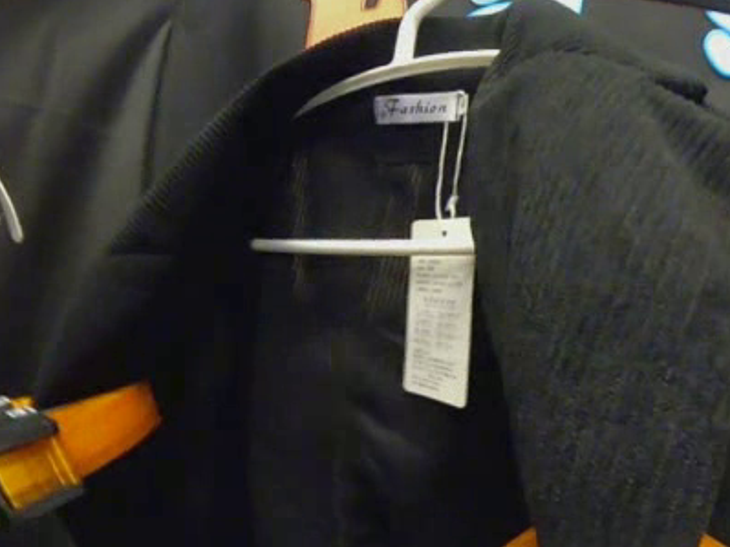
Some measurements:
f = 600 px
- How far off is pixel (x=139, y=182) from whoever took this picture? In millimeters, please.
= 1097
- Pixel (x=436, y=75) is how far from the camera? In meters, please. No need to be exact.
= 0.28
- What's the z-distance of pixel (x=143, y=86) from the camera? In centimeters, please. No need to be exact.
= 110
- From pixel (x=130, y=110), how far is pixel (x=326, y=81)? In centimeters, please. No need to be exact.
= 93
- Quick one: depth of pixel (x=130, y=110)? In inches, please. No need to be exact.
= 43
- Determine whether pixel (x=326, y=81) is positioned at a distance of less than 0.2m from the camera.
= No.
